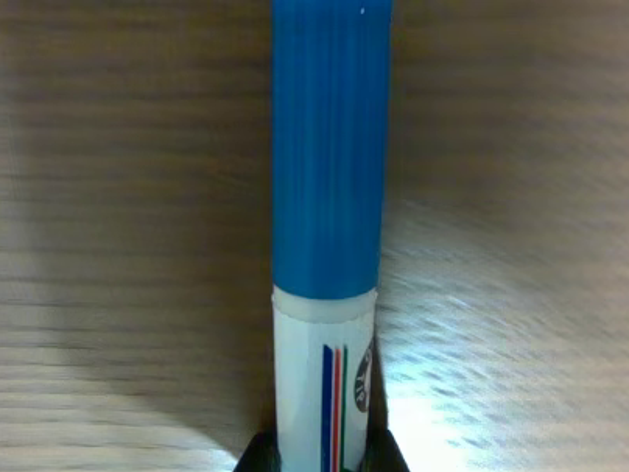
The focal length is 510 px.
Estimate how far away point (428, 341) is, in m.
0.089
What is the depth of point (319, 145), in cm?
6.4
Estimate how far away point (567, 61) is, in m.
0.071
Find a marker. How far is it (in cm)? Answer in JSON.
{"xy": [329, 31], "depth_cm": 6.0}
